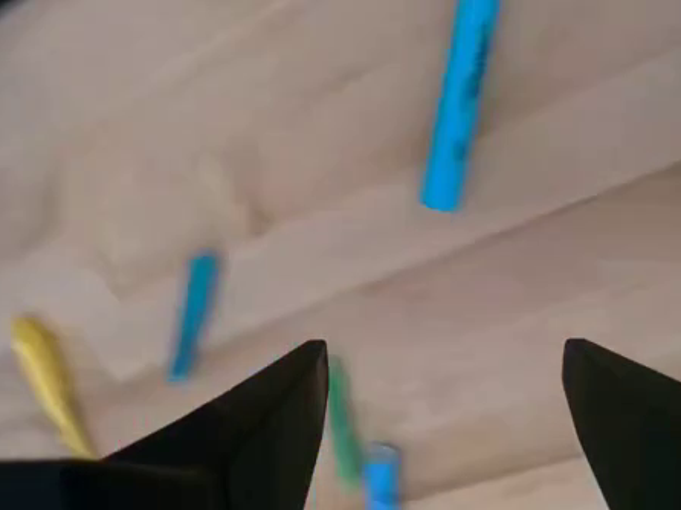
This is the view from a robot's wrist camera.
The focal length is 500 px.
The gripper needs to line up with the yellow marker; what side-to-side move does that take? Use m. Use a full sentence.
The arm's lateral step to align the jaws with the yellow marker is 0.241 m to the left.
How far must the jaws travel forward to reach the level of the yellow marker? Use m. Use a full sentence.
The gripper's remaining advance to be level with the yellow marker is 0.173 m.
